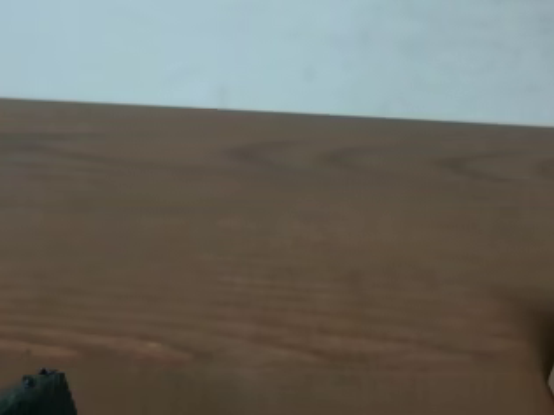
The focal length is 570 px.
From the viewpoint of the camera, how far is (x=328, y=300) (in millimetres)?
362

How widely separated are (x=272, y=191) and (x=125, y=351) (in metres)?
0.19

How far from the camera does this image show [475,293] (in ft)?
1.22

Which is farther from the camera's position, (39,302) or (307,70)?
(307,70)

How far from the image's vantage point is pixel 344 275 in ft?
1.26

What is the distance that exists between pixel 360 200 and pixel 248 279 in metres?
0.13

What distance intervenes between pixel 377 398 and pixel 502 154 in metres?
0.34

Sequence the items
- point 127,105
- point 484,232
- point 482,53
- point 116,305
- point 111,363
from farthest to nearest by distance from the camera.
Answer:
point 127,105, point 482,53, point 484,232, point 116,305, point 111,363

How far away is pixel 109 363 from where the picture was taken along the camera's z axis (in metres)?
0.32

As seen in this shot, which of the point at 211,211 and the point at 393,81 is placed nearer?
the point at 211,211

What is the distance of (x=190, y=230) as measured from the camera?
1.393 ft

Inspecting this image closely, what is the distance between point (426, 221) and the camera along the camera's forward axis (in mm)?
442

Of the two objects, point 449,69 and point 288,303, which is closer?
point 288,303

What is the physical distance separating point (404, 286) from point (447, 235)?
0.247 ft

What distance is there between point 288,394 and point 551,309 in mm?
186

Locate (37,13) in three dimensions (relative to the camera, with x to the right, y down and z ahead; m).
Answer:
(-0.228, -0.187, 0.568)

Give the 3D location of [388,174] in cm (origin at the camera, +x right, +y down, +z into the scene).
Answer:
(10.1, -3.0, 50.4)

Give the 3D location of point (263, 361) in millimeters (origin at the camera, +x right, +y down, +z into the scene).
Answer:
(-6, 86, 320)

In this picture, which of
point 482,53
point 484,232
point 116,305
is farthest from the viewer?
point 482,53

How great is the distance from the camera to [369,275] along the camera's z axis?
38.4cm

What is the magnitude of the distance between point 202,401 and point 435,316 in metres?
0.15

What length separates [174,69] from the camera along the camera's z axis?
592 millimetres

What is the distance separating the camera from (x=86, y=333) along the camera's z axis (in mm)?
336
